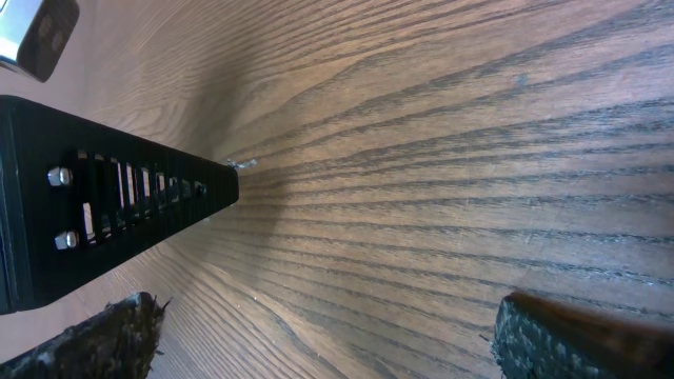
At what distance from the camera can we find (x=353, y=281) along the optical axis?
0.141 meters

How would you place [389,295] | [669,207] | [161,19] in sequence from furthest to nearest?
1. [161,19]
2. [389,295]
3. [669,207]

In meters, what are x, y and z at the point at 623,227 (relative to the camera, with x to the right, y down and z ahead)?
(0.070, 0.010, 0.082)

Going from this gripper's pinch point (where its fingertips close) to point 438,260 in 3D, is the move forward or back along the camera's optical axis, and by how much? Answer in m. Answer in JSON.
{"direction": "forward", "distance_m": 0.020}

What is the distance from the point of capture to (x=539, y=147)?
9.5 centimetres

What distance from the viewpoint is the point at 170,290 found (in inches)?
10.97

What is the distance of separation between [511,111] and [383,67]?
55 millimetres

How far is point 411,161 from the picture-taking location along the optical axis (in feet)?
0.409

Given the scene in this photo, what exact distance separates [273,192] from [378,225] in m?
0.073

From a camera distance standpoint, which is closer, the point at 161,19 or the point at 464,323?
the point at 464,323

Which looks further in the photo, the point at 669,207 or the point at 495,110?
the point at 495,110

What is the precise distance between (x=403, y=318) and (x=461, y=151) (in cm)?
6.2

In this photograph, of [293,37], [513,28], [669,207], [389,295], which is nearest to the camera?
[669,207]

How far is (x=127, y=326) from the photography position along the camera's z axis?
7.8cm

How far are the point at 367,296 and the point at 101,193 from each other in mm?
105

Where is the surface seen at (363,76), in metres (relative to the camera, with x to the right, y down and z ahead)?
(0.013, -0.047, 0.144)

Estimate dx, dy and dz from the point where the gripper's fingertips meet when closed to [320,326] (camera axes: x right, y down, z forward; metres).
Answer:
(-0.006, 0.027, 0.057)

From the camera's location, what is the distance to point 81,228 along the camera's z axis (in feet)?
0.382

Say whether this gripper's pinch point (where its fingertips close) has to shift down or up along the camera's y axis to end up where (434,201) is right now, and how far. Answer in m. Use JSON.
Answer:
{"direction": "up", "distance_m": 0.030}

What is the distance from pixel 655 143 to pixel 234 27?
23.2cm

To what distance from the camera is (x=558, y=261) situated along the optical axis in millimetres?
90

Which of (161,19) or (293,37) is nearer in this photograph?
(293,37)

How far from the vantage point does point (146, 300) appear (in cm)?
8.6

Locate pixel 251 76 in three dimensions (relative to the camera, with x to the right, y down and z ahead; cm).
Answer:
(-5.1, -6.9, 21.0)

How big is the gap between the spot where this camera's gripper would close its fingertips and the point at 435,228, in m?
0.046

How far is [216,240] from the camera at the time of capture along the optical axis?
22.8 cm

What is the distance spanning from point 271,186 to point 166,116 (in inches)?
7.37
